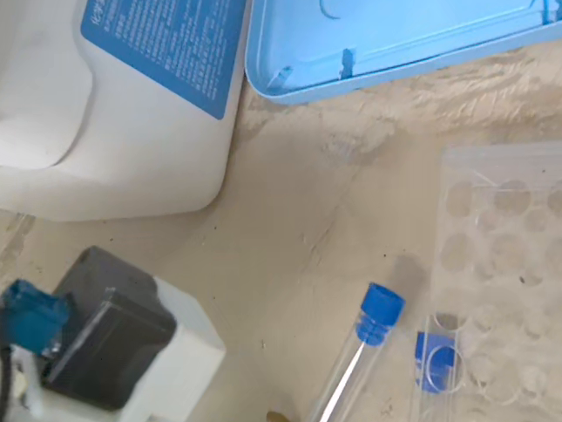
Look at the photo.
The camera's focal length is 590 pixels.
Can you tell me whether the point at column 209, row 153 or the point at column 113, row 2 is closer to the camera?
Of the point at column 209, row 153 and the point at column 113, row 2, nearest the camera position is the point at column 113, row 2.

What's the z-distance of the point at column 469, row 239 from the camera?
The range from the camera to the point at column 469, row 239 is 24.7 centimeters.

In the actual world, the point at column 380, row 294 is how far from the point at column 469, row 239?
The point at column 469, row 239 lies at a distance from the point at column 380, row 294 of about 4.3 centimeters.

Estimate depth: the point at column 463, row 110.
The range from the camera to the point at column 463, row 110 is 26.5 centimeters.

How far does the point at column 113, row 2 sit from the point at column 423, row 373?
The point at column 423, row 373 and the point at column 113, row 2 sit about 21.6 centimeters from each other.

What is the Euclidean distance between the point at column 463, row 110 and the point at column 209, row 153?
The estimated distance from the point at column 209, row 153 to the point at column 463, row 110 is 14.7 centimeters.

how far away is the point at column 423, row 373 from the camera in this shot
In this image, the depth of the point at column 423, row 373 is roughly 23.9 centimeters.

